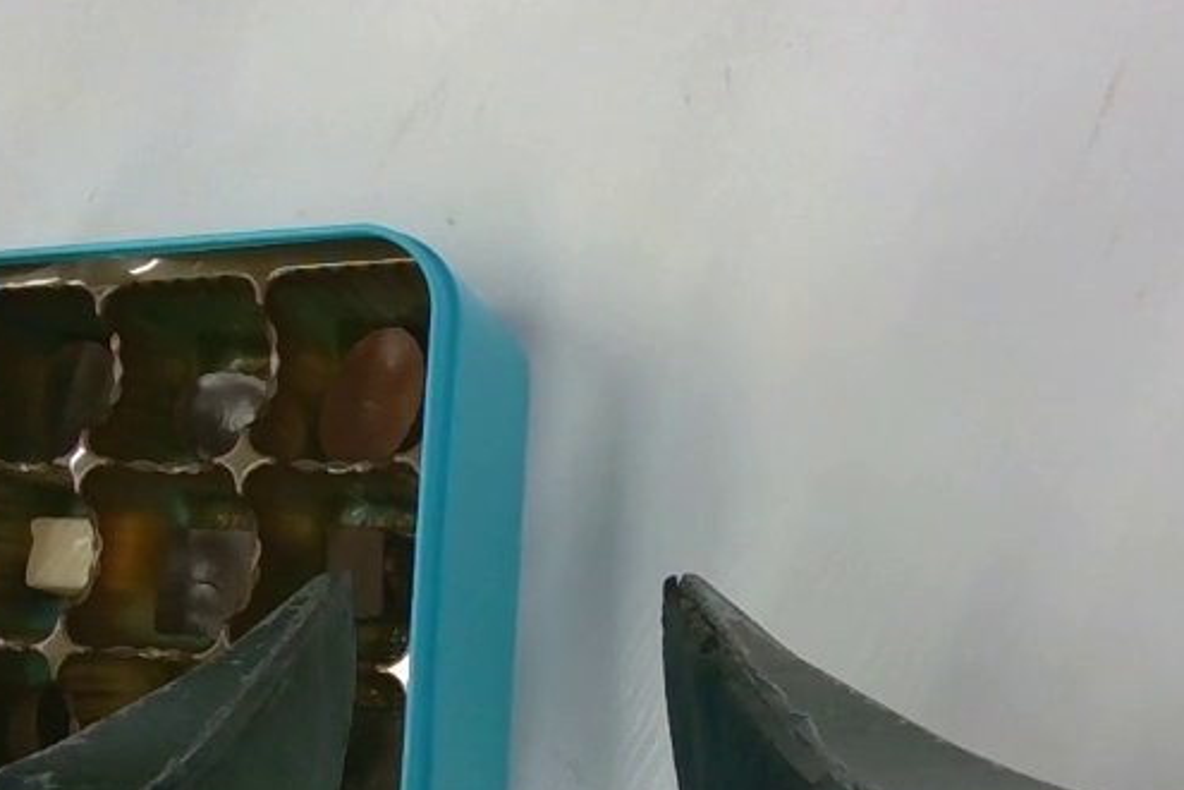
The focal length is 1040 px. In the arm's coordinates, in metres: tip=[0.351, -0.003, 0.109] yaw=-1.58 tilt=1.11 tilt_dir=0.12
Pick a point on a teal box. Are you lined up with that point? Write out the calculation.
Teal box: at (328, 271)
Going straight down, the gripper lands at: (618, 631)
Error right in the picture ≈ -0.054 m
Error up in the picture ≈ 0.076 m
Picture right, in the arm's axes = (cos(yaw), sin(yaw)) = (cos(-1.58), sin(-1.58)) = (-0.009, -1.000)
Picture up, in the arm's axes = (-sin(yaw), cos(yaw)) = (1.000, -0.009)
Move = error right × picture right + error up × picture up = -0.054 × (-0.009, -1.000) + 0.076 × (1.000, -0.009) = (0.076, 0.053) m
Target = tip + move = (0.351, -0.003) + (0.076, 0.053) = (0.427, 0.050) m
Length of the move = √(0.076² + 0.053²) = 0.093 m
Lined up (within 0.02 m)? 0.093 ≥ 0.02, so no
